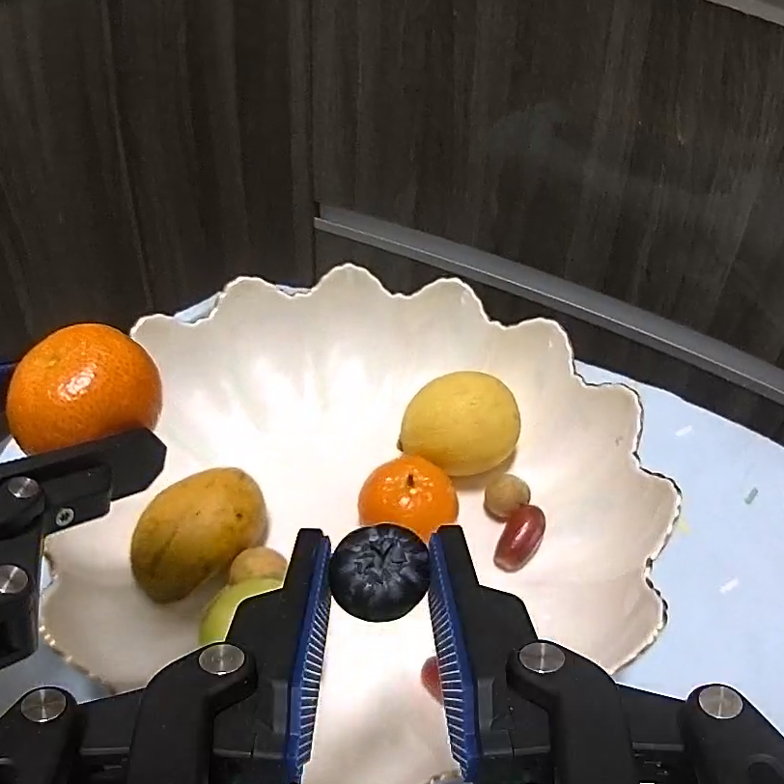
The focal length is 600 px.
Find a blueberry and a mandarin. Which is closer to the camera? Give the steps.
Blueberry: at (377, 571), depth: about 11.4 cm
Mandarin: at (87, 383), depth: about 14.1 cm
Compare the depths: 11.4 < 14.1
Closer: blueberry
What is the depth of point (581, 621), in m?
0.227
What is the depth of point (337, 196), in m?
0.675
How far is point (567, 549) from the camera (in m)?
0.269
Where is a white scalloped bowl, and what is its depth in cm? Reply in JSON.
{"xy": [291, 388], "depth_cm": 34.4}
